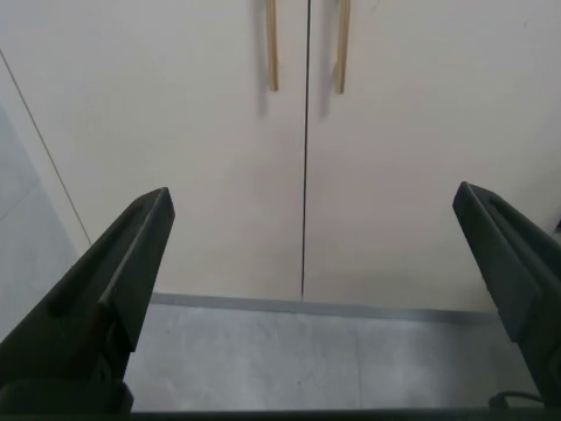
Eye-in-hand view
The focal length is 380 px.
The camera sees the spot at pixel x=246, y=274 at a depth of 0.708m.
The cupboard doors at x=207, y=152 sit 0.550m from the camera.
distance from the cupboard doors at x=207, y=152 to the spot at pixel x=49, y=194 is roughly 0.294m
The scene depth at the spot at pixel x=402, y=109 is 0.480m.
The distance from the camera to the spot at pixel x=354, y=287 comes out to 0.706m.
